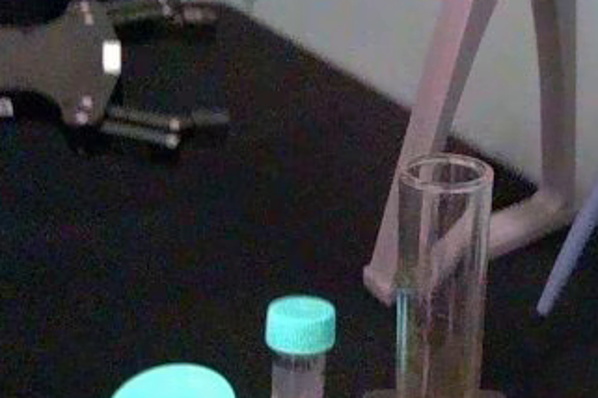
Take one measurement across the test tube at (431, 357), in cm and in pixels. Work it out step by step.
Physical size ≈ 1.5 cm
Opposite edges: (397, 357), (479, 358)
Size in the image = √((479 − 397)² + (358 − 357)²) = 82 px
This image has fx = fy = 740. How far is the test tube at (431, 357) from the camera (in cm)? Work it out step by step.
Distance from the camera = focal length × physical size ÷ size in the image = 740 × 1.5 ÷ 82 = 13.5 cm
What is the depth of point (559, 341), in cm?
40.5
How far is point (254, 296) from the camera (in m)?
0.421
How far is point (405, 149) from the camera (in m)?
0.395
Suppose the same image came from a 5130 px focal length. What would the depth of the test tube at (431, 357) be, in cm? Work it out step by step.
Distance from the camera = focal length × physical size ÷ size in the image = 5130 × 1.5 ÷ 82 = 93.8 cm
